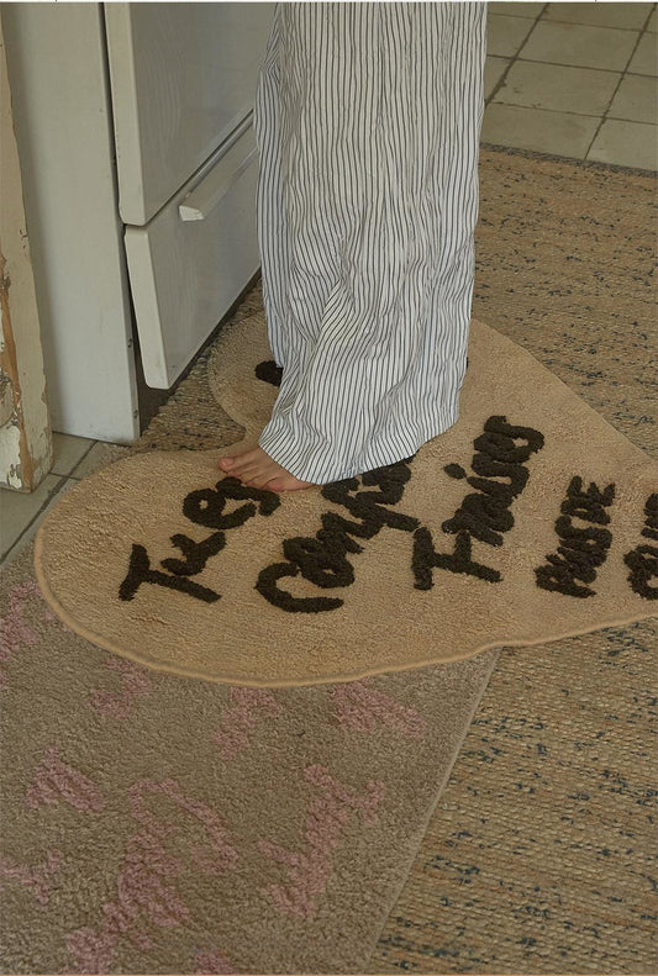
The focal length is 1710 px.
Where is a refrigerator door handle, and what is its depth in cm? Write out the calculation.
Location: (220, 178)
Edges: (184, 220), (254, 136)
Apparent size = √((254 − 184)² + (220 − 136)²) = 109 px
Physical size ≈ 13.8 cm
Depth = focal length × physical size ÷ apparent size = 1710 × 13.8 ÷ 109 = 216.5 cm
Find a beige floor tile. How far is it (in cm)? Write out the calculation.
Location: (558, 88)
Edges: (503, 84), (614, 90)
Apparent size = √((614 − 503)² + (90 − 84)²) = 111 px
Physical size ≈ 20.4 cm
Depth = focal length × physical size ÷ apparent size = 1710 × 20.4 ÷ 111 = 314.3 cm
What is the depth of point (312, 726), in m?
1.87
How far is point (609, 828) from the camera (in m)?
1.81
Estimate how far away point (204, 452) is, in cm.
220.1
